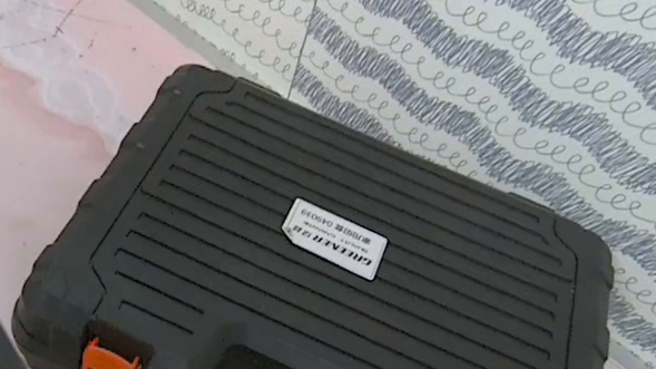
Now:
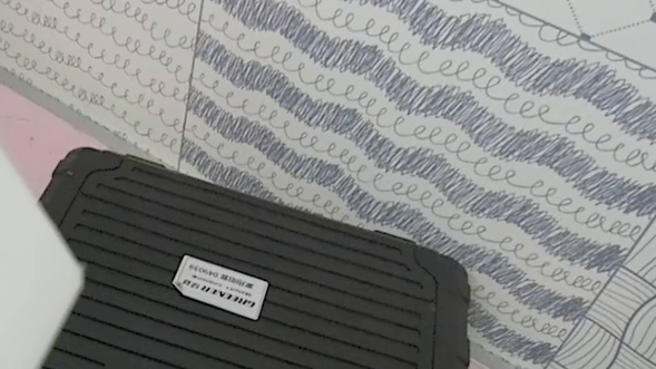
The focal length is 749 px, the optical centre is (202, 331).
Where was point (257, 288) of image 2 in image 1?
[375, 244]
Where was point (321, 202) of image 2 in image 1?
[447, 153]
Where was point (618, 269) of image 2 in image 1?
out of view
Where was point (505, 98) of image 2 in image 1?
out of view
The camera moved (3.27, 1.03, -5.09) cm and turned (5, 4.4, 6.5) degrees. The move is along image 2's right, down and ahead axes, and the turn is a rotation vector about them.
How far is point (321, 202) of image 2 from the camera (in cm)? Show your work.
In image 1: (447, 153)
Lens distortion: small, but non-square pixels can throw off triangulation
Depth by eye: about 72.7 cm
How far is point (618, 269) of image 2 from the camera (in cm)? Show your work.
In image 1: out of view, so can't triangulate
Depth by eye: about 59.8 cm
